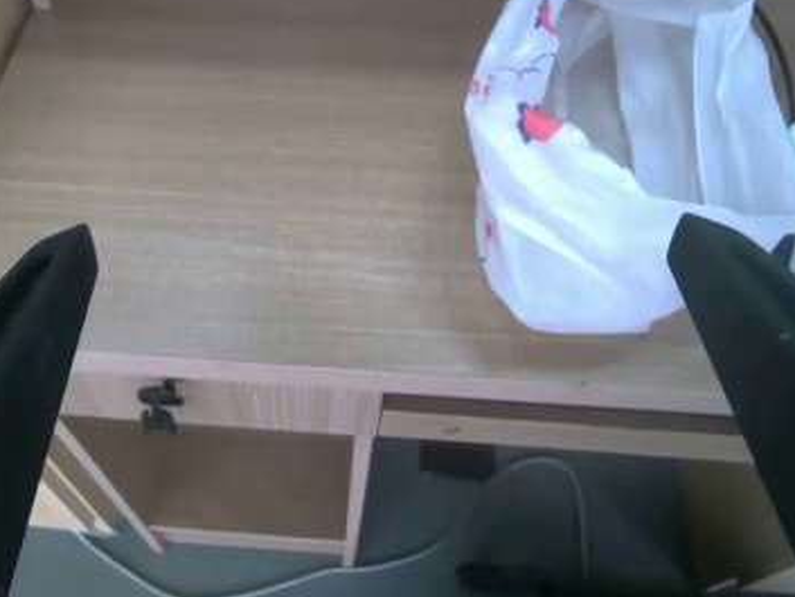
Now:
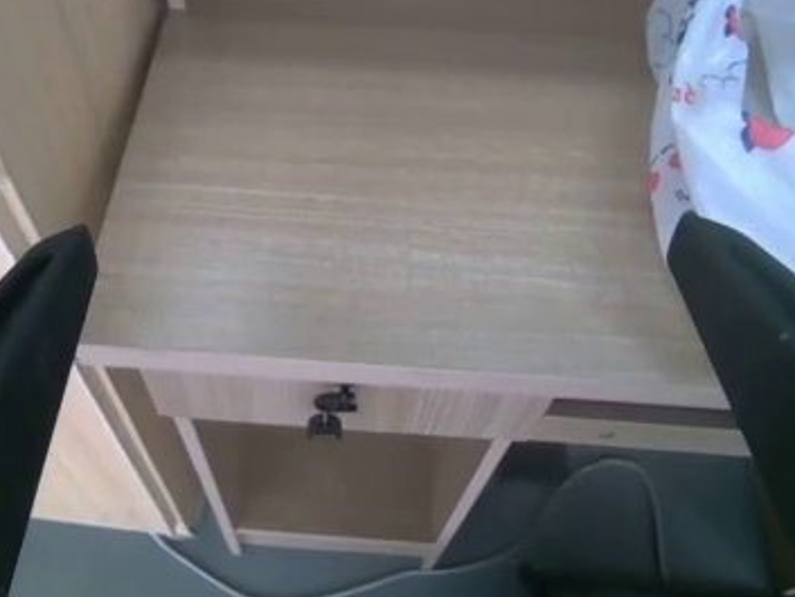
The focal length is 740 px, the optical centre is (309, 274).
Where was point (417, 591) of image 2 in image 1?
[337, 588]
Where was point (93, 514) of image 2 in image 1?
hidden
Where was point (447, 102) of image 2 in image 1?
[295, 98]
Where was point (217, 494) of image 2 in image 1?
[115, 491]
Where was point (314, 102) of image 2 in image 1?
[162, 99]
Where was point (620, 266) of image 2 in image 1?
[443, 260]
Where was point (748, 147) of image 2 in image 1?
[526, 139]
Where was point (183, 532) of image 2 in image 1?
[105, 529]
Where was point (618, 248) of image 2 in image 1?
[444, 242]
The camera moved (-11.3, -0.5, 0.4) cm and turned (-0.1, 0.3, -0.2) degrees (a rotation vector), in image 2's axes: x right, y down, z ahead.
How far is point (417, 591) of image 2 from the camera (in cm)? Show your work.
In image 1: (337, 588)
Lens distortion: small
Without the rotation = (337, 588) rotated by (0.1, -0.3, 0.2) degrees = (332, 587)
Disparity in x = 332 − 417 = -85 px
Pixels from centre = 332 − 309 = 23 px
Depth = (focal length × move right − pixels from centre × move ahead) / disparity = (740 × (-11.3) − 23 × 0.4) / (-85) = (-8362 − 9.2) / (-85) = -8371.2 / (-85) = 98.5 cm
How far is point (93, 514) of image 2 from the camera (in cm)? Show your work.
In image 1: hidden, so can't triangulate
Depth ≈ 95.4 cm
